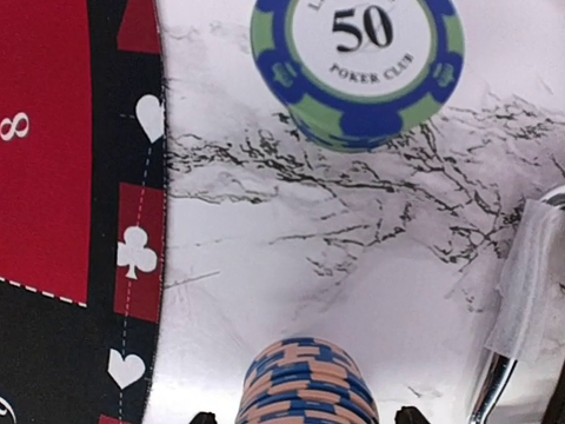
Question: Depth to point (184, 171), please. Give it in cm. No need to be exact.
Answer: I'd estimate 12 centimeters.

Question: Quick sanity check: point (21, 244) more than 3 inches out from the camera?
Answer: Yes

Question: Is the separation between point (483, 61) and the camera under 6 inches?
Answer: Yes

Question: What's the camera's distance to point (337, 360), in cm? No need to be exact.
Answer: I'd say 11 centimeters.

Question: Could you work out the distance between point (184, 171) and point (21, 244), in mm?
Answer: Around 66 millimeters.

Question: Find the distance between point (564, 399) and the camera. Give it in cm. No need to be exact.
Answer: Close to 12 centimeters.

